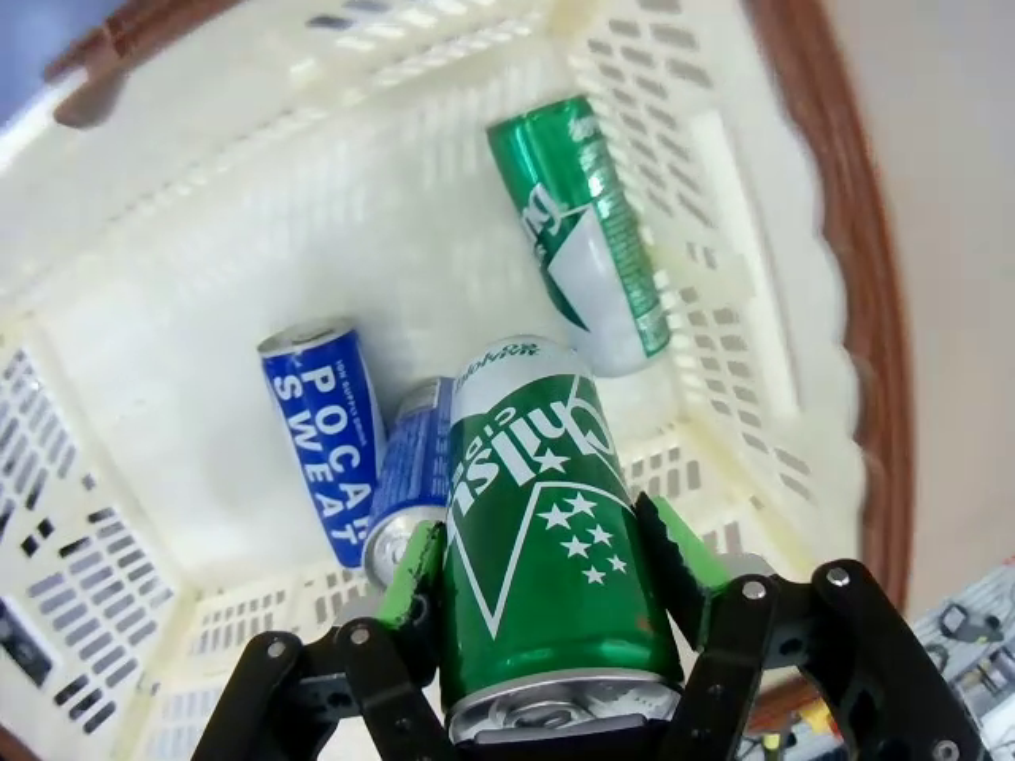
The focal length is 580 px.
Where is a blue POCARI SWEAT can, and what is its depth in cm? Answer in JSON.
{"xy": [322, 435], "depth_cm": 27.0}
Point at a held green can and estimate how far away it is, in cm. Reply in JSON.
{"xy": [540, 522], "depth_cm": 11.7}
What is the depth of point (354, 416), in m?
0.27
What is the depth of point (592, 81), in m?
0.24
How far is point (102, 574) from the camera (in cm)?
27.8
